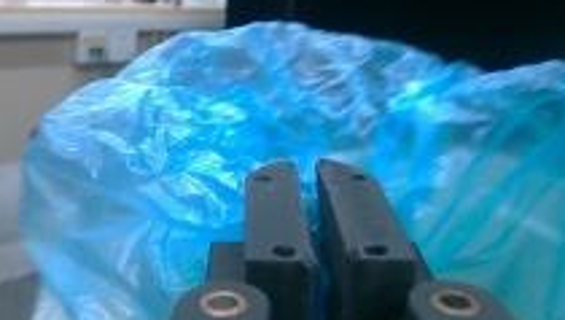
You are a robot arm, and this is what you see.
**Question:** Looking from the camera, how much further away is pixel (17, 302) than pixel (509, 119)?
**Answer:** approx. 1.25 meters

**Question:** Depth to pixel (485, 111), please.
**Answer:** approx. 0.21 meters

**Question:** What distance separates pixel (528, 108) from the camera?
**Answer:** approx. 0.21 meters

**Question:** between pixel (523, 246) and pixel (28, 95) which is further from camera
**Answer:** pixel (28, 95)

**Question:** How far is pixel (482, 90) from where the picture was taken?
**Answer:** approx. 0.21 meters

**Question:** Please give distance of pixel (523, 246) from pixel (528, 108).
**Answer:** approx. 0.05 meters

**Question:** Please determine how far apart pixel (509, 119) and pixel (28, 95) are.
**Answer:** approx. 1.47 meters

